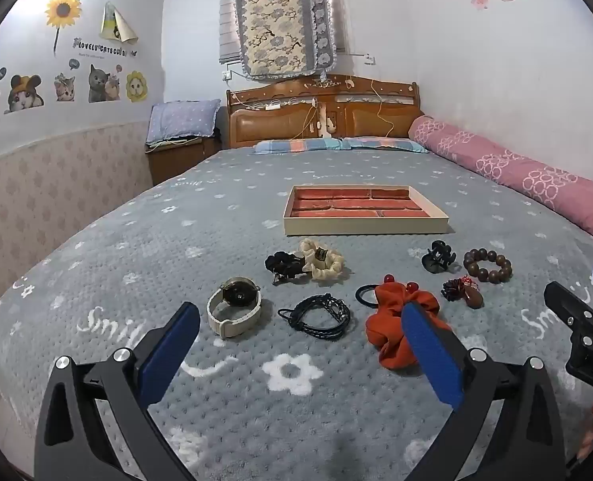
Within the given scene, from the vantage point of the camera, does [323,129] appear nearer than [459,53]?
No

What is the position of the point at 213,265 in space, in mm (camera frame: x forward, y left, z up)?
(379, 133, -41)

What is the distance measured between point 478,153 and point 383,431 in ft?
4.590

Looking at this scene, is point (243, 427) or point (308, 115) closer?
point (243, 427)

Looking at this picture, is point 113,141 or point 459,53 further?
point 113,141

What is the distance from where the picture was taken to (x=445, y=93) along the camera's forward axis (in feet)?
4.624

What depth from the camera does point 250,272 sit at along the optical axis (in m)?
0.362

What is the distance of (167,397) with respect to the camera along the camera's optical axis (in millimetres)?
165

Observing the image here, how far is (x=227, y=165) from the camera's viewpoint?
4.140 ft

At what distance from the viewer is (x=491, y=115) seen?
974mm

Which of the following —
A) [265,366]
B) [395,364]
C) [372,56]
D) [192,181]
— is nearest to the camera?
[395,364]

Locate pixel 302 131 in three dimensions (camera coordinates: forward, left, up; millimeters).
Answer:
(1930, -52, 915)

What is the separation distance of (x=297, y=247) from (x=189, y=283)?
19.1cm

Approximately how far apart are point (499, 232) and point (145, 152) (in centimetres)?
240.3

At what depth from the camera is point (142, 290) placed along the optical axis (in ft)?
1.009

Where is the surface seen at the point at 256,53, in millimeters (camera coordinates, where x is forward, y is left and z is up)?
(1697, 359, 1659)

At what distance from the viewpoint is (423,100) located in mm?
1783

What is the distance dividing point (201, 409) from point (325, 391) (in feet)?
0.352

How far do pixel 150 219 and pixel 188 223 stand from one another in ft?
0.475

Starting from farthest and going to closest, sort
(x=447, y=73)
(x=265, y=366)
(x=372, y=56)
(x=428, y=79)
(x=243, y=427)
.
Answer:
(x=372, y=56), (x=428, y=79), (x=447, y=73), (x=265, y=366), (x=243, y=427)

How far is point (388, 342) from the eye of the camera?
0.188 metres

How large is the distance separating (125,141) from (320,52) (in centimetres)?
179.0

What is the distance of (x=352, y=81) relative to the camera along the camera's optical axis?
1.845 meters
